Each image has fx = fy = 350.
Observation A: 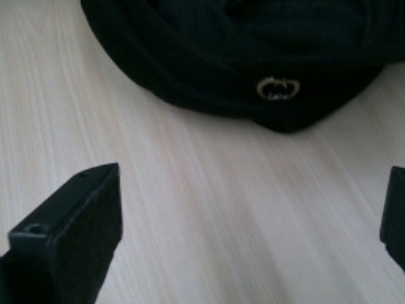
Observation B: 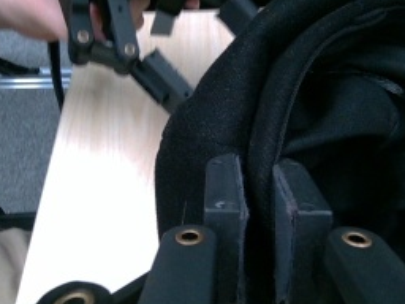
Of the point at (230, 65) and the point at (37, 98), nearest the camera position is the point at (230, 65).
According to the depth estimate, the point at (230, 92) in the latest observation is 9.3 cm from the camera.
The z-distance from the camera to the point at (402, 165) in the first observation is 20.9 cm.
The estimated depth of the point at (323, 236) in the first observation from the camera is 19.4 cm.
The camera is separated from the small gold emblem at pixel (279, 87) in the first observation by 19.8 cm.
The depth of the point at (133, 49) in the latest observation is 18.4 cm.
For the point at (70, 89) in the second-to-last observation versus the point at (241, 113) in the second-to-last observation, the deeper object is the point at (70, 89) in the second-to-last observation.
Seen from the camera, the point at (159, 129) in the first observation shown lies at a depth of 23.9 cm.
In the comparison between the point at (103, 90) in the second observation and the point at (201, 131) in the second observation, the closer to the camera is the point at (201, 131) in the second observation.
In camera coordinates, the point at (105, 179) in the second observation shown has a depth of 27.8 cm.
